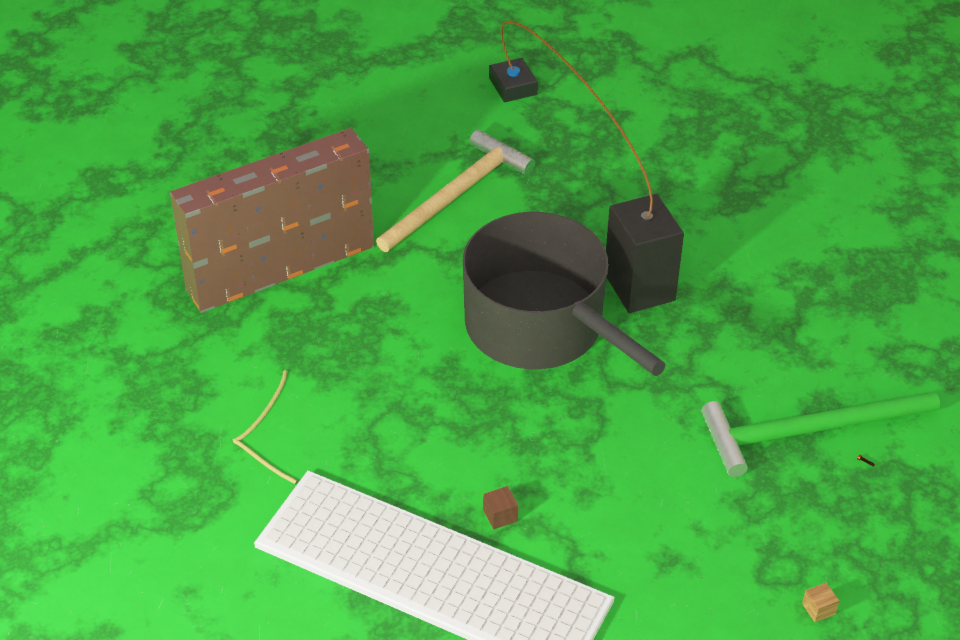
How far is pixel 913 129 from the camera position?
2736 mm

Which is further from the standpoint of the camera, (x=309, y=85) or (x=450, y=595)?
(x=309, y=85)

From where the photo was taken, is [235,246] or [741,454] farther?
[235,246]

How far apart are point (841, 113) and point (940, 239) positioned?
1.025ft

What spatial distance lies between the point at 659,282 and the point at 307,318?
1.642 feet

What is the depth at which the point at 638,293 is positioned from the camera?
242.1 cm

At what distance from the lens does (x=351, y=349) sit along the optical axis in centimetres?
239.5

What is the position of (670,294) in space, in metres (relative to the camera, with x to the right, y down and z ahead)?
(0.272, -0.036, 2.449)

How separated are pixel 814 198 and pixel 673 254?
0.346 m

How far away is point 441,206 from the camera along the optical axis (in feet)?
8.461

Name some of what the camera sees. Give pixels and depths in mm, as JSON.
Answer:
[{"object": "hammer", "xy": [803, 424], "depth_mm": 2275}, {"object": "keyboard", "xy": [428, 568], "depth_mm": 2116}]

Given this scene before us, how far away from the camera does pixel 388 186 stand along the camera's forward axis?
2.632 m

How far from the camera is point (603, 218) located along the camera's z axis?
101.79 inches

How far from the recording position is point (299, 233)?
243.9 cm

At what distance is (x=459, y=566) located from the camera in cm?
211.9

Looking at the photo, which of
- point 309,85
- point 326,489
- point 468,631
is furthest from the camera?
point 309,85

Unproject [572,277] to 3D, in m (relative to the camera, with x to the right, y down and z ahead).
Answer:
(0.134, -0.061, 2.481)

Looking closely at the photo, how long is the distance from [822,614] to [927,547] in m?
0.186
